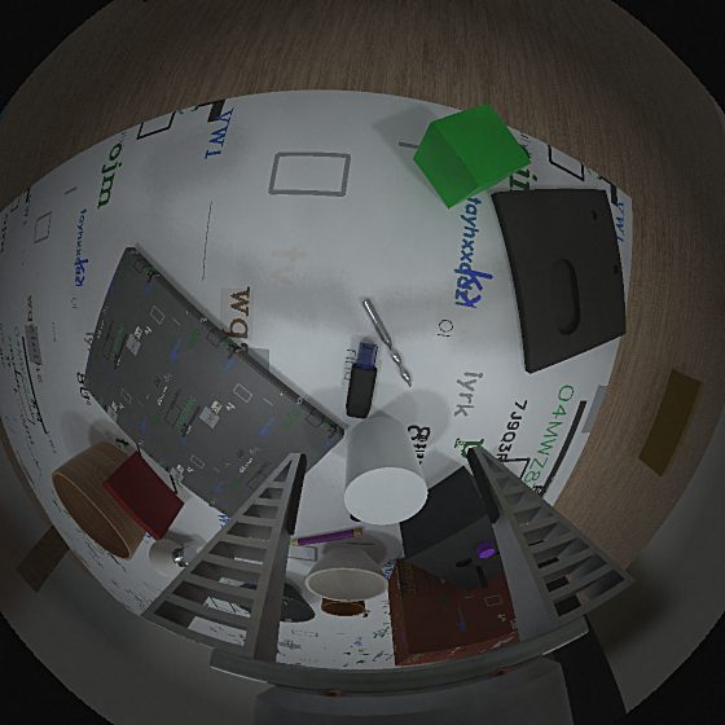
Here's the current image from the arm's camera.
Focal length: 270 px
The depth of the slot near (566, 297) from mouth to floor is 0.007 m.
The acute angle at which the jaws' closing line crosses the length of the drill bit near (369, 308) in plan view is 62°.
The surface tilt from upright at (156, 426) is 90°.
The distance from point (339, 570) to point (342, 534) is 0.073 m.
